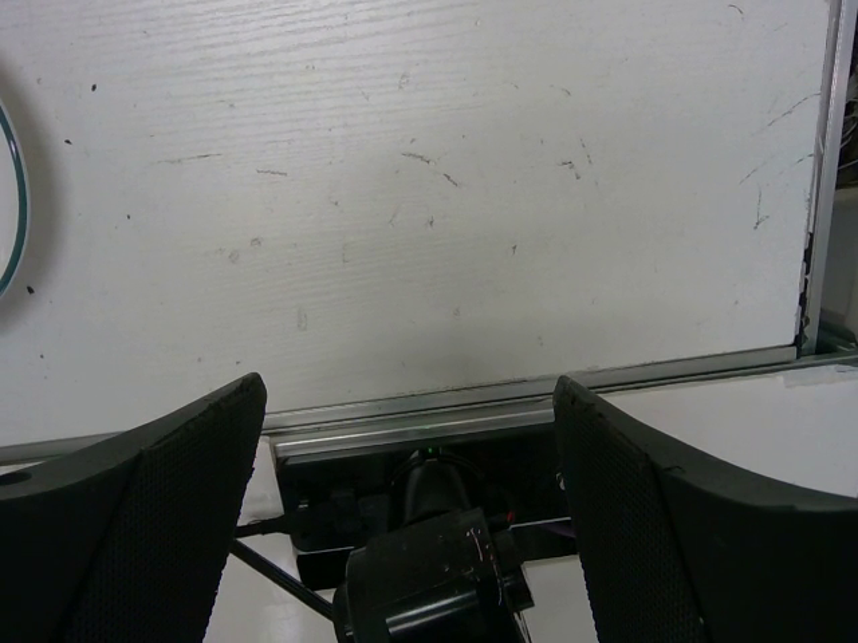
Along the tool axis, the white plate seen at (14, 177) sits beyond the tool tip by 15.4 cm.
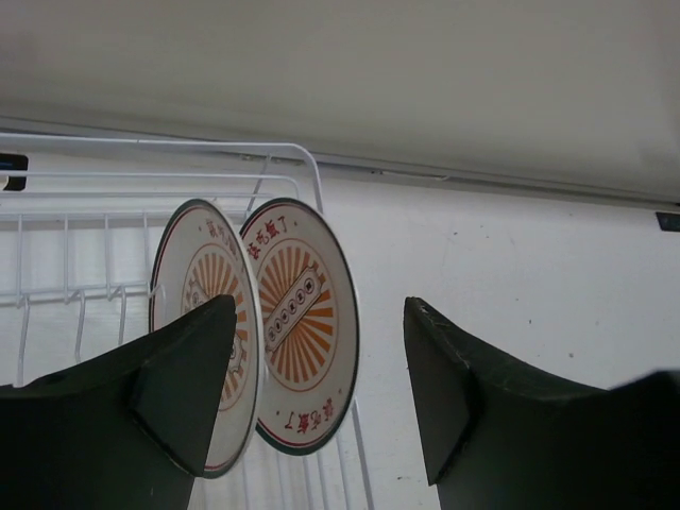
Along the tool axis, the rack seen at (81, 231) sits beyond the tool tip by 16.3 cm.
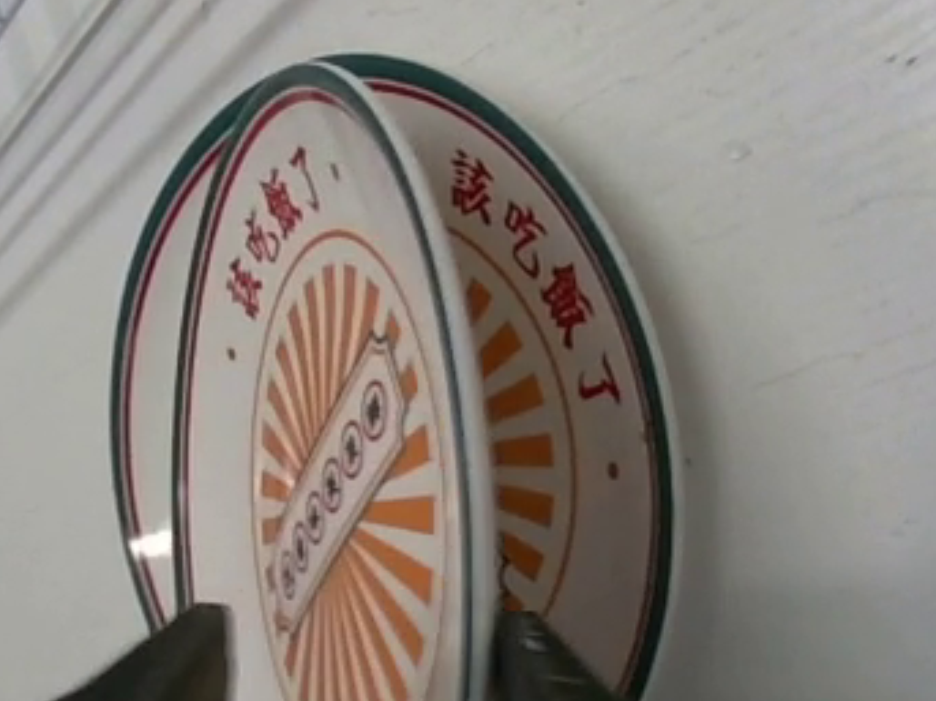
Along the tool axis, the plate seen at (337, 522) sits beyond the tool tip by 4.0 cm.
